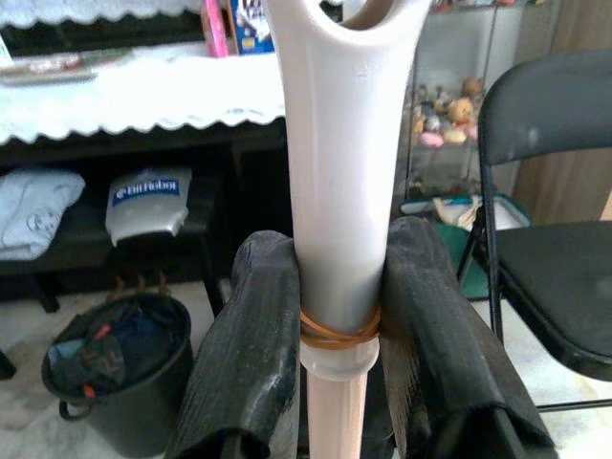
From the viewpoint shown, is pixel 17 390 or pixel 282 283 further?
pixel 17 390

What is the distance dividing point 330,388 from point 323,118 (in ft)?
0.239

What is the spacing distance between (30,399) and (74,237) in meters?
0.529

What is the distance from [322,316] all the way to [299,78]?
0.051 metres

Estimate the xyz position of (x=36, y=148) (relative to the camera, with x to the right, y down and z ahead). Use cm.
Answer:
(-55.0, -15.7, 78.8)

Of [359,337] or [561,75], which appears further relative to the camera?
[561,75]

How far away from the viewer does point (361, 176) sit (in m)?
0.070

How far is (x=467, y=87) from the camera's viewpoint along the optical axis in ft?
4.420

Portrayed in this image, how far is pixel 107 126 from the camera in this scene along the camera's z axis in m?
0.764

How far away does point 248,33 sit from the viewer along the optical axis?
0.780 metres

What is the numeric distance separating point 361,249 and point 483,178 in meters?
0.735

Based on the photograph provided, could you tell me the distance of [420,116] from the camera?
4.122 ft

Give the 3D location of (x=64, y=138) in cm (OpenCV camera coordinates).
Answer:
(-48.6, -17.5, 77.5)

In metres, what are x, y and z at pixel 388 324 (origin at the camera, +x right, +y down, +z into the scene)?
(0.017, 0.021, 0.082)

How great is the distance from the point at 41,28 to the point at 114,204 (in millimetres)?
478

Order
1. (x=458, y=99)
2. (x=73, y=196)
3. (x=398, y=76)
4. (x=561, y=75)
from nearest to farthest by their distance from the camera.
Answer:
(x=398, y=76) → (x=561, y=75) → (x=73, y=196) → (x=458, y=99)

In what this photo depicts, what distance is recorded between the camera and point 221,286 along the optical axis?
102.9 cm

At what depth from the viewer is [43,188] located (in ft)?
2.799

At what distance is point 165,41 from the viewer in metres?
0.941

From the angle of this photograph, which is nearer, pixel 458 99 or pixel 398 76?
pixel 398 76

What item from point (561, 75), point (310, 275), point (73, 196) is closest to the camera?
point (310, 275)

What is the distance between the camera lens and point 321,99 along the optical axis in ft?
0.211

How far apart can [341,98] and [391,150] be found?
0.015m
